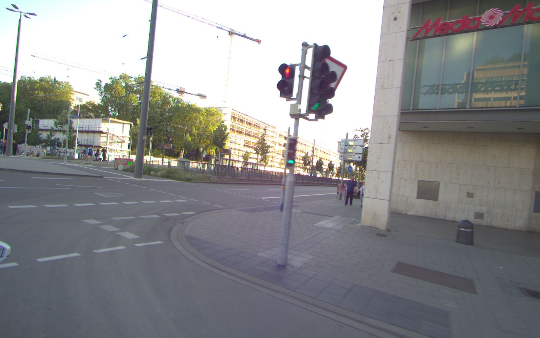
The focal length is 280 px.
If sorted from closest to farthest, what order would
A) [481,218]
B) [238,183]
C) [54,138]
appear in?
[481,218]
[238,183]
[54,138]

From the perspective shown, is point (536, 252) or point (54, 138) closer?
point (536, 252)

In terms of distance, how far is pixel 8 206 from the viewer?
258 inches

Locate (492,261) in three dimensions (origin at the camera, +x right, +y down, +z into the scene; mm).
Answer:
(5332, 1959, 6682)

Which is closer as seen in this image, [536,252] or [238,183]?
[536,252]

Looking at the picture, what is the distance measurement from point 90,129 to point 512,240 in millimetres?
68328

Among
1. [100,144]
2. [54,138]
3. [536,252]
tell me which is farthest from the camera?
[54,138]

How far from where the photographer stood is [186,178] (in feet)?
70.5

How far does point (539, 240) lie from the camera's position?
10341 mm

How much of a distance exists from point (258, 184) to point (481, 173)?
1898cm

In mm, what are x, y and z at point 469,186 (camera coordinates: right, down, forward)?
(9345, 445, 13085)

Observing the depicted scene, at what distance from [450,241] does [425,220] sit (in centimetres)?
466

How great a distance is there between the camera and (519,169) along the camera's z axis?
12252mm

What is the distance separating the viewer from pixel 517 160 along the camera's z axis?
12291 mm

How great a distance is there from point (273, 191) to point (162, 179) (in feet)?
28.3

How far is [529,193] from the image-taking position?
475 inches

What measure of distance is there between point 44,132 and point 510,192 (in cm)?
8962

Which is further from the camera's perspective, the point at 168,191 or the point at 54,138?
the point at 54,138

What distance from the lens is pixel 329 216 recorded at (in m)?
11.4

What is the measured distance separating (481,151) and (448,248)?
7849 mm

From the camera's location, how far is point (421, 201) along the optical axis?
550 inches

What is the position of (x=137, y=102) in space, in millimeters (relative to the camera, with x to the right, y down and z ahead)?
(-32416, -17278, 67066)

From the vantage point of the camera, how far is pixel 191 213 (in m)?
8.69
